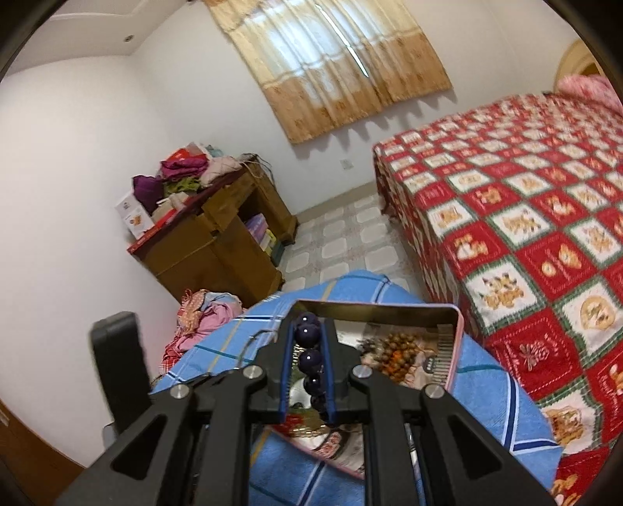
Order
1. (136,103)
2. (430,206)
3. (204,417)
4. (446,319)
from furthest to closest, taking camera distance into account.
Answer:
(136,103) → (430,206) → (446,319) → (204,417)

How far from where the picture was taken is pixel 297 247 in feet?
6.36

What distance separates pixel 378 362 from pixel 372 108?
76.44 inches

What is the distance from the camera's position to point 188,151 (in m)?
1.56

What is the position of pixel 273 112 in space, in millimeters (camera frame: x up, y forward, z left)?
(1275, 1686, 258)

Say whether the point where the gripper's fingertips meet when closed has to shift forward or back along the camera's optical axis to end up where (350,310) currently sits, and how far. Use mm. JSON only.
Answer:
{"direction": "forward", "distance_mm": 125}

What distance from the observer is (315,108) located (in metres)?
1.59

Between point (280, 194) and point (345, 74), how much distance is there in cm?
123.9

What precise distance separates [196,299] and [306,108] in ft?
5.27

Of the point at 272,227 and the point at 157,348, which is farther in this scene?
the point at 272,227

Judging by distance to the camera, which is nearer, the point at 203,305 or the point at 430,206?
the point at 430,206

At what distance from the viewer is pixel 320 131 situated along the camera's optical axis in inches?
67.55

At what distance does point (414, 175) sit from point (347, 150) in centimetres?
149.8

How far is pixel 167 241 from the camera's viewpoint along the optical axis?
1.12 metres

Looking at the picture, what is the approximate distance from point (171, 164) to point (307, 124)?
42.70 inches

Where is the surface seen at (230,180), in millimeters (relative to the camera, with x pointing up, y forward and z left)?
(539, 1402, 469)

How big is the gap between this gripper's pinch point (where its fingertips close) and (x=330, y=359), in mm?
45

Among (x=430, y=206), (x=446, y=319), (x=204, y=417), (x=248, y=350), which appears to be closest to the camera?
(x=204, y=417)

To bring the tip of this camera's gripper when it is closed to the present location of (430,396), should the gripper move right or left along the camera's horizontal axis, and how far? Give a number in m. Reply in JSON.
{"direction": "right", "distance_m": 0.039}

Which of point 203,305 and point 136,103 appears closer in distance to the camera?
point 203,305

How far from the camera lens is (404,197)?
618 millimetres

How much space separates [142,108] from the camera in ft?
4.64

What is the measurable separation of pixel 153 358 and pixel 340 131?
2.12 metres

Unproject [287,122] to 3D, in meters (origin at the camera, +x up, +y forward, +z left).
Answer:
(1.162, 1.692, 0.131)

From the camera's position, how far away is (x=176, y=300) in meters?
1.40

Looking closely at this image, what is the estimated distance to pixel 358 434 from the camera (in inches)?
6.79

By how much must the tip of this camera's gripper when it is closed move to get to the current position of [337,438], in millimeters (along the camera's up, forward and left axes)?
(-124, 48, -30)
